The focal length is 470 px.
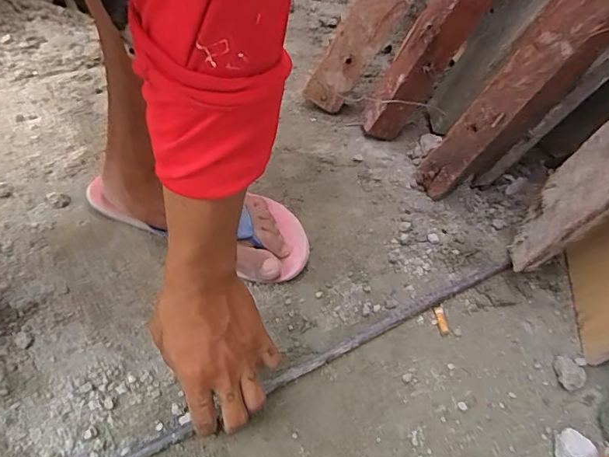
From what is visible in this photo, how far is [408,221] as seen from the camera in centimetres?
57.8

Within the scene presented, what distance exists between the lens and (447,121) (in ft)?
2.218

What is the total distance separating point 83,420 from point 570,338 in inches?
18.64

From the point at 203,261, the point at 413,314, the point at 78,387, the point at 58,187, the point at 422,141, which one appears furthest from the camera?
the point at 422,141

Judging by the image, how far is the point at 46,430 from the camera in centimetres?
38.8

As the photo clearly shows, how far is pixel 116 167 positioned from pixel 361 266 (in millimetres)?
284

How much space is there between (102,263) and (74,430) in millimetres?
177

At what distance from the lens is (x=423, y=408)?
16.68 inches

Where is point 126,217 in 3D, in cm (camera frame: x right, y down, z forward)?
(-20.4, -1.2, 54.5)

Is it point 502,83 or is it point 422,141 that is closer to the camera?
point 502,83

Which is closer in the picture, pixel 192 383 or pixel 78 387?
pixel 192 383

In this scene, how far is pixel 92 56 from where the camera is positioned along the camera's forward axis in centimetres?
77.9

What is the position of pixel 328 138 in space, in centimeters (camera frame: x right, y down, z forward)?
(3.5, -12.9, 68.5)

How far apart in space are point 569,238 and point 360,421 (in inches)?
10.28

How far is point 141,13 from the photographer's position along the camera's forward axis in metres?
0.227

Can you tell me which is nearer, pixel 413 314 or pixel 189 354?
pixel 189 354

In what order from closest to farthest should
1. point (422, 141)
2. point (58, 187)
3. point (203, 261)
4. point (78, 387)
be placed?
point (203, 261) < point (78, 387) < point (58, 187) < point (422, 141)

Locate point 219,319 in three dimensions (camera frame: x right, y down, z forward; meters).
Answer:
(-0.062, 0.067, 0.344)

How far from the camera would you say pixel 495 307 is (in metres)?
0.505

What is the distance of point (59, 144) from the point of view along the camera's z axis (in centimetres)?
63.0

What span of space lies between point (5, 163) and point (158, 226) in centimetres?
24.6

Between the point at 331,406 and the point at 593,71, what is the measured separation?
0.425 m

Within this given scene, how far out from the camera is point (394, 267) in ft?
1.739
